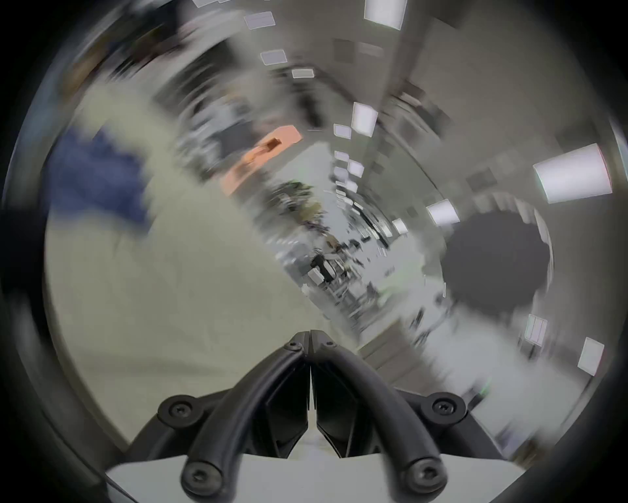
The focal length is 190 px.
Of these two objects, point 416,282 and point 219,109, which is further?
point 416,282

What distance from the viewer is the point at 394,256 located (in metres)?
5.90

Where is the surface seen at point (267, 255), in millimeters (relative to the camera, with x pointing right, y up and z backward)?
(-287, -24, -1117)

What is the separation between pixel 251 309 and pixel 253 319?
4.5 cm

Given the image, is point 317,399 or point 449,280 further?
point 449,280

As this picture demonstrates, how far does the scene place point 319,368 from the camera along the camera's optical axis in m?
0.08

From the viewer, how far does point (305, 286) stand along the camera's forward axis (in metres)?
3.03

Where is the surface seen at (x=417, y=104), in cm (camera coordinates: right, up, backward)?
(192.1, 275.2, -239.2)

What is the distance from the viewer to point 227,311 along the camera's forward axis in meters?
0.51

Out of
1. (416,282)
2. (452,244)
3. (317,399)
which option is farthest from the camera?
(416,282)

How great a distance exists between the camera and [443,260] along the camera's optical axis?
3.728 feet

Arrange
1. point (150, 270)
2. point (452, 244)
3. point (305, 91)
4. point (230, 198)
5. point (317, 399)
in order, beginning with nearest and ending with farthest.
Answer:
point (317, 399) → point (150, 270) → point (452, 244) → point (230, 198) → point (305, 91)

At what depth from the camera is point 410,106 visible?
7.700ft

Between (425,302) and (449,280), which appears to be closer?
(449,280)

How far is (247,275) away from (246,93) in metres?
8.01

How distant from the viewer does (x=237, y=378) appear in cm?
35.5

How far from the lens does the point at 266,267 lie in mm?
980

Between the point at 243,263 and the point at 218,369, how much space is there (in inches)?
20.72

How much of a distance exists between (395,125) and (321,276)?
3452mm

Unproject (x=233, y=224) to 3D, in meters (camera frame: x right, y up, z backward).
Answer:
(-0.460, 0.156, -0.990)

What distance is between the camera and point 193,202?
0.73 metres

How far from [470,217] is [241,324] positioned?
4.523 ft

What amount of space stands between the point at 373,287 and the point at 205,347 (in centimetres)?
398.4
